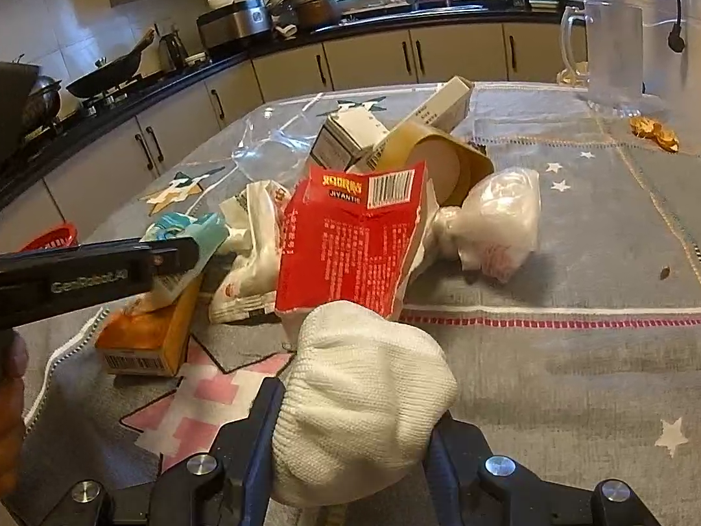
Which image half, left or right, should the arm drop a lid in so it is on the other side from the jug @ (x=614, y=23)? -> left
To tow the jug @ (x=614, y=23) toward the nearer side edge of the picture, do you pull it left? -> no
